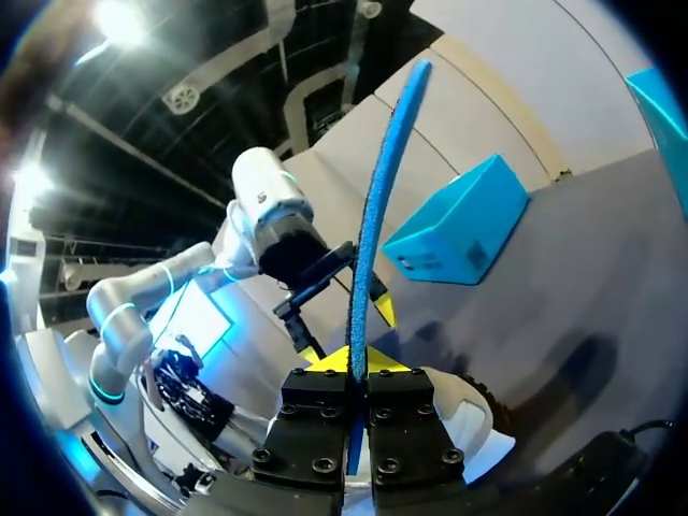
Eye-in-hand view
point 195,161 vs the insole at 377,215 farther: point 195,161
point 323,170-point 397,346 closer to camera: point 397,346
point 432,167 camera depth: 182 centimetres
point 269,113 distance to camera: 363 centimetres
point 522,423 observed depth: 13 centimetres
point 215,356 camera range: 165 centimetres
